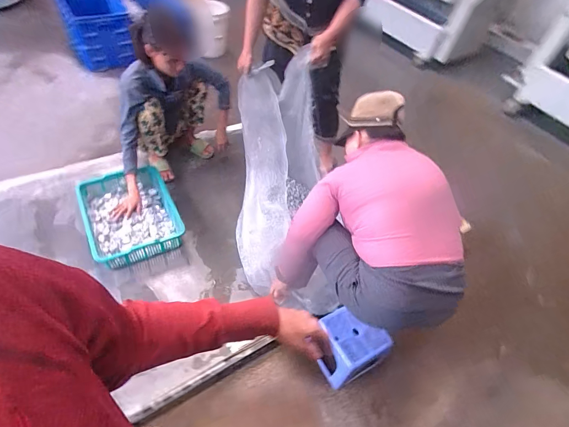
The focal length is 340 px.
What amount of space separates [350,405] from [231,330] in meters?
1.10

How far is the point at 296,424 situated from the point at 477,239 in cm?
145.8

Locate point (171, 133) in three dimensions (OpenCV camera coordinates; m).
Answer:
(-0.612, -0.424, 1.805)

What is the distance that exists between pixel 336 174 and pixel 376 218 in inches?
7.67

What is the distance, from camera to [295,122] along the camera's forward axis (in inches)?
60.80

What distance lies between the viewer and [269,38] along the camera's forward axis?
155.2cm

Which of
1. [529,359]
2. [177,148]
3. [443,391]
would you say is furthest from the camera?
[177,148]

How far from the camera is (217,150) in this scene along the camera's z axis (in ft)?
6.30

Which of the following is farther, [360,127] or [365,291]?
[360,127]

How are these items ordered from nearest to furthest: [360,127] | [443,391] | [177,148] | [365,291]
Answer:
[365,291] < [360,127] < [443,391] < [177,148]

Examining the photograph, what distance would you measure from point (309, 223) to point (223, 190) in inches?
33.61

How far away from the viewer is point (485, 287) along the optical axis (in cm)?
175.0

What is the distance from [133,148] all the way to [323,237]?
101.6cm

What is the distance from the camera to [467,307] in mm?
1626

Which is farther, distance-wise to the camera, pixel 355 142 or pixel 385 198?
pixel 355 142

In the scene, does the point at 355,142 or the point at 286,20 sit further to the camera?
the point at 286,20

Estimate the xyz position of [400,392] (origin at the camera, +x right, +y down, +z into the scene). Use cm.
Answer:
(47.7, 74.3, 137.7)

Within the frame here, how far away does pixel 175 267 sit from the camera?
145.3 cm

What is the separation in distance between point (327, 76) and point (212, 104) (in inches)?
24.43

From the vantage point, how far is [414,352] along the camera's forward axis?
1.48 meters

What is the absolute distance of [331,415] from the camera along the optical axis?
126.4 centimetres

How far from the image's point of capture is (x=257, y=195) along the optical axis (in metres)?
1.63

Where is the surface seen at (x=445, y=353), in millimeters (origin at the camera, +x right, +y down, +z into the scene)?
(711, 625, 1498)
